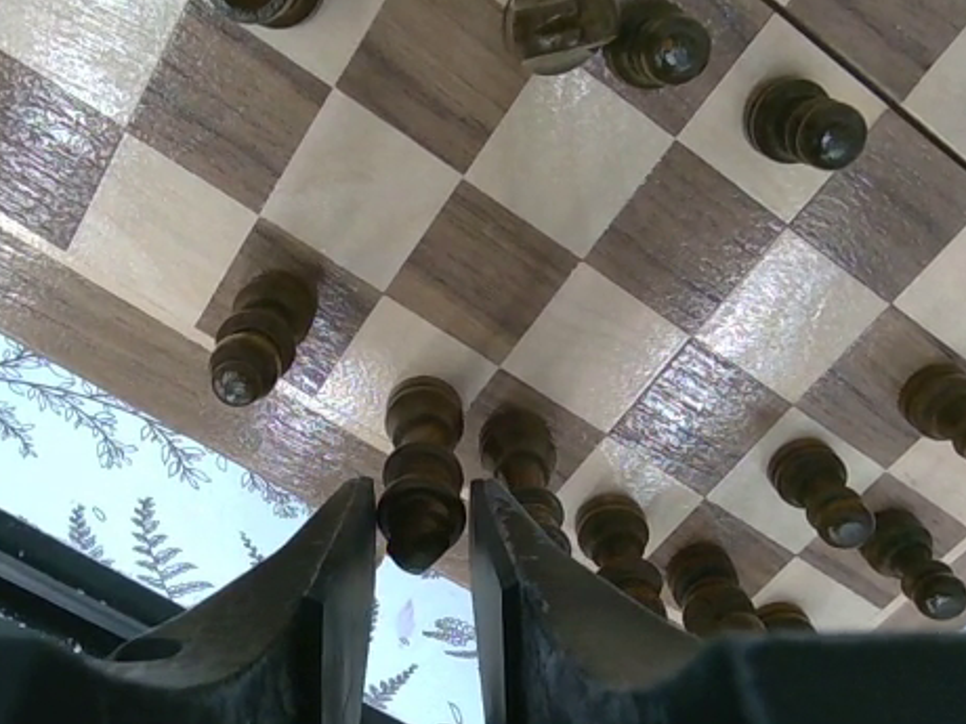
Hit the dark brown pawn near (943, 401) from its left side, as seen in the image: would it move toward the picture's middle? No.
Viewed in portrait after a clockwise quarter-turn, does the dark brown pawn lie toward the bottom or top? Bottom.
